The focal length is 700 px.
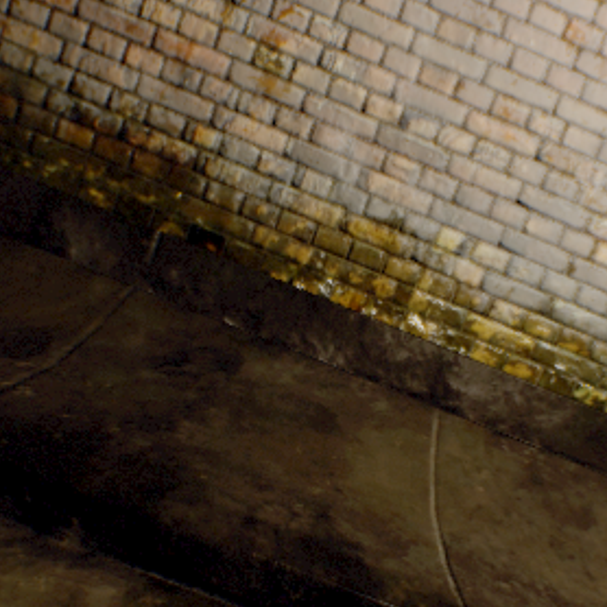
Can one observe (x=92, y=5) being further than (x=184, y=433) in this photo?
Yes

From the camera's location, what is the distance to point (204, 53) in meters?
2.93

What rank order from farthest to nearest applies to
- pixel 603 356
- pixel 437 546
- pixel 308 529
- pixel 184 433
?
pixel 603 356, pixel 184 433, pixel 437 546, pixel 308 529

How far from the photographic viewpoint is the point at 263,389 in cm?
243

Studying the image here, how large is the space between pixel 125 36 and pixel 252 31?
1.62 ft

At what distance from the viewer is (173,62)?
2934 millimetres

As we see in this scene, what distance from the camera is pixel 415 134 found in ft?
9.52

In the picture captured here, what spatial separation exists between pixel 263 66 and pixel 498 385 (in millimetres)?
1570

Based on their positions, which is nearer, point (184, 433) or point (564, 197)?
point (184, 433)

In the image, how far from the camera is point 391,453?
92.2 inches

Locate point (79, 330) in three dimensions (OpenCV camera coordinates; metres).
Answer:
(-0.74, 0.11, 2.38)

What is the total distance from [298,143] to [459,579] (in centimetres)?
185

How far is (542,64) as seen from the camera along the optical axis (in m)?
2.89

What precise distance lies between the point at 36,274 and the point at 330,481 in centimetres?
132

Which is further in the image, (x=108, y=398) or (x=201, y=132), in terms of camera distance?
(x=201, y=132)

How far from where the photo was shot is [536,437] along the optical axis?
2.75 metres

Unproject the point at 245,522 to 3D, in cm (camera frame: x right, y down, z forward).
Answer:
(-13, 51, 155)

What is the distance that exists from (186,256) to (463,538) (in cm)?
151

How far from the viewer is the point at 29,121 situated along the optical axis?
9.66 ft

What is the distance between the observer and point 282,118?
9.57 ft

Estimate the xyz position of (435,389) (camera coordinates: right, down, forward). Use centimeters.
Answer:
(53, 36, 277)

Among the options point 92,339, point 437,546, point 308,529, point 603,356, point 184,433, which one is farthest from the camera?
point 603,356

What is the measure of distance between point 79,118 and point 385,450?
70.2 inches
